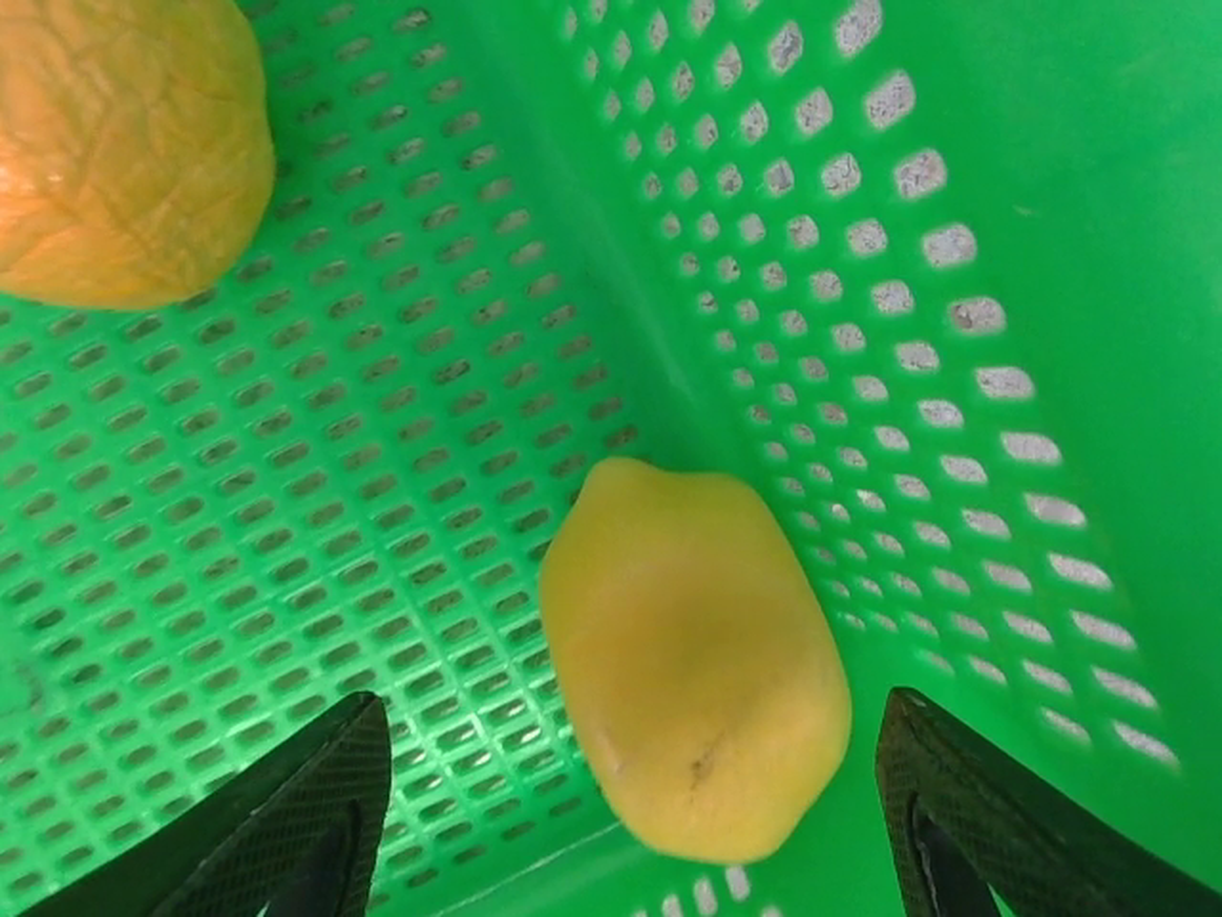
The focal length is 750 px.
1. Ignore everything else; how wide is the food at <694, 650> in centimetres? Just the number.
4.4
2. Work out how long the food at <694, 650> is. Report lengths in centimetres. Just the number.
7.1
